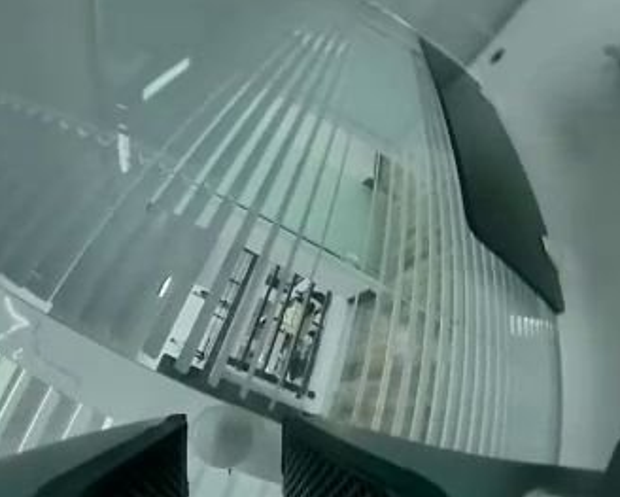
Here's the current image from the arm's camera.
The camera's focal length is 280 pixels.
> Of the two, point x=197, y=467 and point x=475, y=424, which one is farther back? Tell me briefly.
Looks like point x=475, y=424.
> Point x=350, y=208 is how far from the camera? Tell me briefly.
Around 282 millimeters.
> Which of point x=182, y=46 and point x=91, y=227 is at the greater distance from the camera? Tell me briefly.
Farther: point x=182, y=46
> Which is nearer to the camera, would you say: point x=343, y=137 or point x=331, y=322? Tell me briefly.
It's point x=331, y=322.
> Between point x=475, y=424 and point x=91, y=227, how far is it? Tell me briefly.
About 360 millimeters, straight-line.
